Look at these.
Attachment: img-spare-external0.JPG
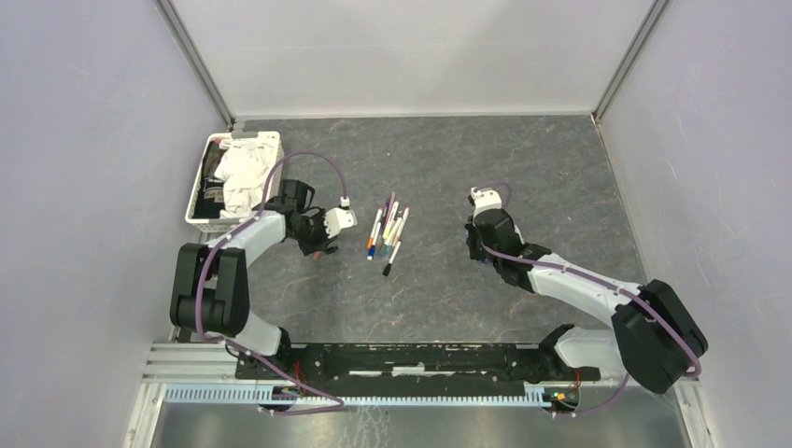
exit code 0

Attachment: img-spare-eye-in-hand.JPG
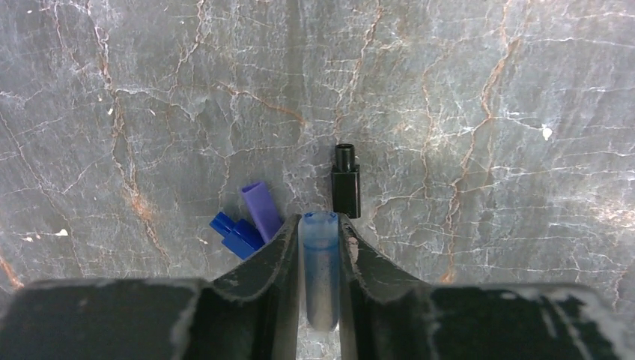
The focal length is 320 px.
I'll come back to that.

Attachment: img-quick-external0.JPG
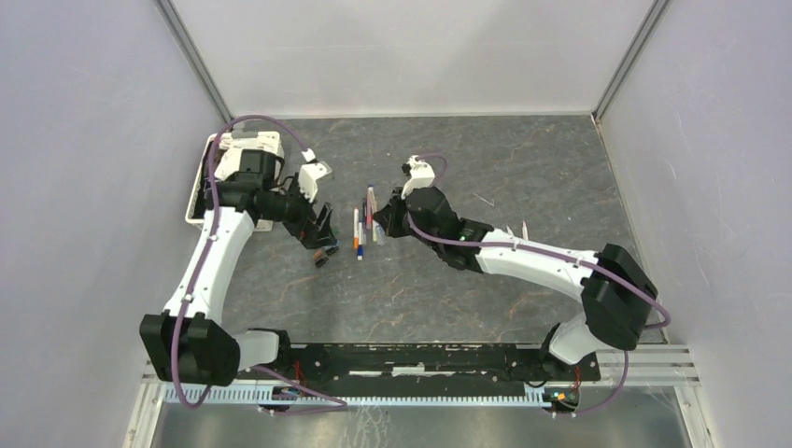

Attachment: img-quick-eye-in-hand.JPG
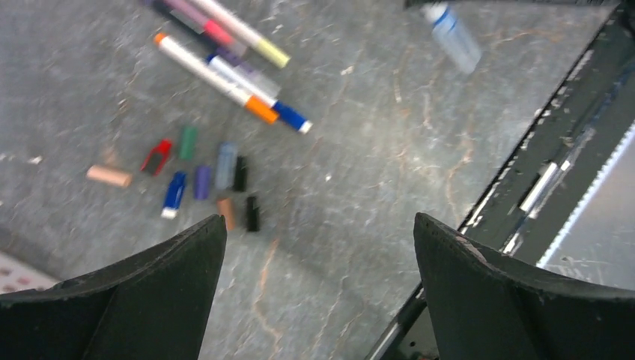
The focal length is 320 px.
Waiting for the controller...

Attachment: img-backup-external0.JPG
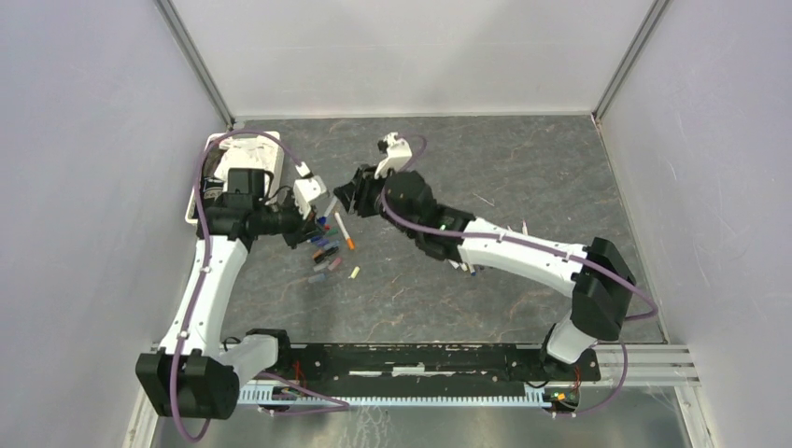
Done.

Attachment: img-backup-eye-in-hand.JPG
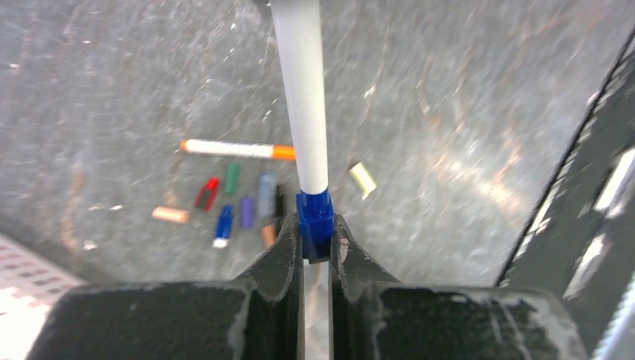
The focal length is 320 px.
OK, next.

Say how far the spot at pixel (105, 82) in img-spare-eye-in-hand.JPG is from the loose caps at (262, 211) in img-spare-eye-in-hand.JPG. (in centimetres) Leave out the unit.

9.5

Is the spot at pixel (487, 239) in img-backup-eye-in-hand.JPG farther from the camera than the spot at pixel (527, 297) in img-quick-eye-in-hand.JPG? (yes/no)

Yes

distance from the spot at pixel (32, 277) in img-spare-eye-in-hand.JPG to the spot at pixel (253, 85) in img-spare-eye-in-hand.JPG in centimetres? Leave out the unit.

19.2

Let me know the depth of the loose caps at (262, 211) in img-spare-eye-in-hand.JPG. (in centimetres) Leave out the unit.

15.7

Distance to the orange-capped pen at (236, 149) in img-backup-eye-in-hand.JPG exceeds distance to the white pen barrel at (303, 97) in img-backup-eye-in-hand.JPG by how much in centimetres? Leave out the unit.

25.5

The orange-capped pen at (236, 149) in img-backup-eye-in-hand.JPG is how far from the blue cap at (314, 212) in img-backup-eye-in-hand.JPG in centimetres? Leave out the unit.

24.0

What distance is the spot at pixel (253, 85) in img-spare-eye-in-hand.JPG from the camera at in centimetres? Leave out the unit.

14.3

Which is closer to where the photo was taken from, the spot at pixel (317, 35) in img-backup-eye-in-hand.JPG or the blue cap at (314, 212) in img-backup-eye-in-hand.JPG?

spot at pixel (317, 35) in img-backup-eye-in-hand.JPG

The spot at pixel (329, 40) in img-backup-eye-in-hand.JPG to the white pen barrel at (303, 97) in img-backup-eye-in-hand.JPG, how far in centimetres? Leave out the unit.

29.4

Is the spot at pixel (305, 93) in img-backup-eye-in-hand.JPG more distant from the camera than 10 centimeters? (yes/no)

No

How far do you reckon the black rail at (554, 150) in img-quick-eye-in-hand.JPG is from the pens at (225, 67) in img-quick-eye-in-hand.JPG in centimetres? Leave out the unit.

38.7

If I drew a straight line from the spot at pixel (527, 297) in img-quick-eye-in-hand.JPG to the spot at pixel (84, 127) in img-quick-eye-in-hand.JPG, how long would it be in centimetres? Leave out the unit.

33.4

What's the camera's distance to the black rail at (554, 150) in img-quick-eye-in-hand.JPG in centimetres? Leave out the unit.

38.8

